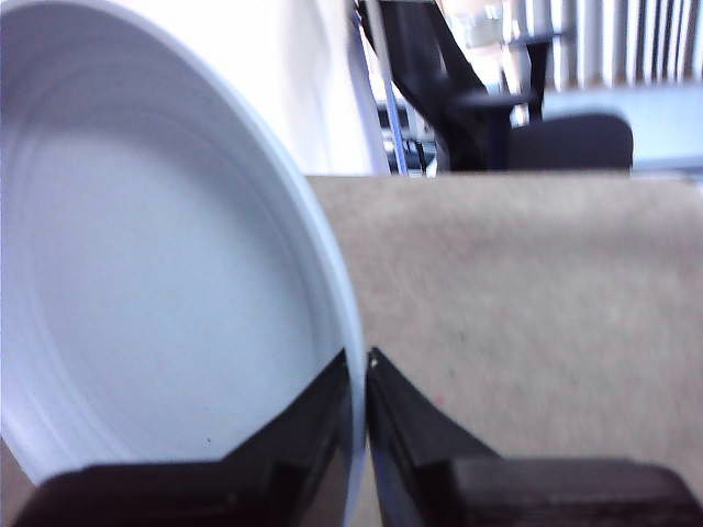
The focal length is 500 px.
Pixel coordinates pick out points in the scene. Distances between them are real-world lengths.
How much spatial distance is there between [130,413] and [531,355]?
1.384 feet

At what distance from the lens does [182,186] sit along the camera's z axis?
0.151 m

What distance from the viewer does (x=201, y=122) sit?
0.138 metres

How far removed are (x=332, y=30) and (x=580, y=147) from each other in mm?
767

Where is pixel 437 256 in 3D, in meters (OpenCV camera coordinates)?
(0.107, -0.011, 0.688)

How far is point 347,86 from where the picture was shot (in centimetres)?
144.5

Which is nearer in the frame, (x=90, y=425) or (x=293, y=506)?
(x=293, y=506)

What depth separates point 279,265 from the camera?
0.482 ft

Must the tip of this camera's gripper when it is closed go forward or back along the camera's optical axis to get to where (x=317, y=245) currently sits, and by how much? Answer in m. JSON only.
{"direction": "back", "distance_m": 0.020}

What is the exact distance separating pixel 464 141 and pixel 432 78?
0.232m

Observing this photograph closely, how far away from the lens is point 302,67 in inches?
48.36

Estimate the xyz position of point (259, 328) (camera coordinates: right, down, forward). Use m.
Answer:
(-0.031, 0.020, 0.155)

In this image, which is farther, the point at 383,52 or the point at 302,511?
the point at 383,52

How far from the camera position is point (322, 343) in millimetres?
147

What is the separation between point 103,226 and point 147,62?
5.8 cm

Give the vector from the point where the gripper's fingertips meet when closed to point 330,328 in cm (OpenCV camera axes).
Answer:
(-0.8, -0.8, 0.9)

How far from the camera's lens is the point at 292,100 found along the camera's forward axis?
47.03 inches

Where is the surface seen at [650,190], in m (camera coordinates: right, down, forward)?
(0.406, -0.103, 0.700)

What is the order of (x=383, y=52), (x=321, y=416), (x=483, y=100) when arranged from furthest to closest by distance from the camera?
(x=483, y=100)
(x=383, y=52)
(x=321, y=416)

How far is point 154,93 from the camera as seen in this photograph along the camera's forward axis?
142 millimetres

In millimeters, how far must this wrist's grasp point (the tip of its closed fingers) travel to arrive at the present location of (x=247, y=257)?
48

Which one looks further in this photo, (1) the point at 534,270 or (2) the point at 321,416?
(1) the point at 534,270

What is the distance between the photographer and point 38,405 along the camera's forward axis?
0.189 m

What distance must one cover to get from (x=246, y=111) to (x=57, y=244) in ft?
0.346

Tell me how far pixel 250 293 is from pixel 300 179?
5.4 cm

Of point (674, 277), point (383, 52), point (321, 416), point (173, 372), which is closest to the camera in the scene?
point (321, 416)

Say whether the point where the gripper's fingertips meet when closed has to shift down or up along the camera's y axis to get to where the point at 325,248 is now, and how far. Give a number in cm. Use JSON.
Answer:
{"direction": "up", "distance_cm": 3.0}
